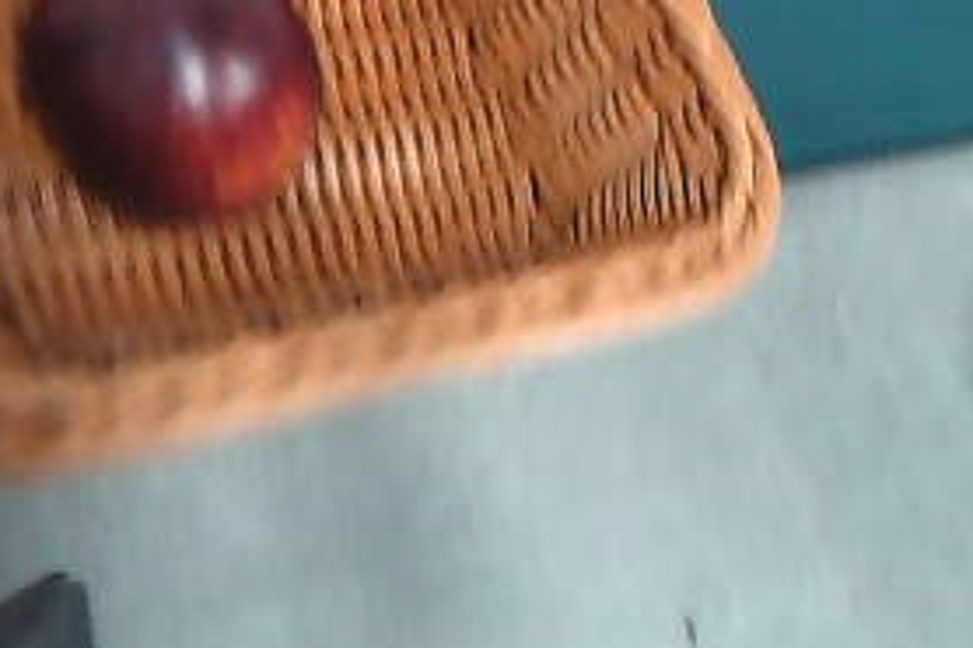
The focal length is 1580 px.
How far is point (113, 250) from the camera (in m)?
0.35
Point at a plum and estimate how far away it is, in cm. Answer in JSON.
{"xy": [180, 57], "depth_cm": 31.3}
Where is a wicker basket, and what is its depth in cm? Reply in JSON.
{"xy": [624, 211], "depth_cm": 36.8}
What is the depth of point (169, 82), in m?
0.31
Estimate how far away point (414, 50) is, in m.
0.40
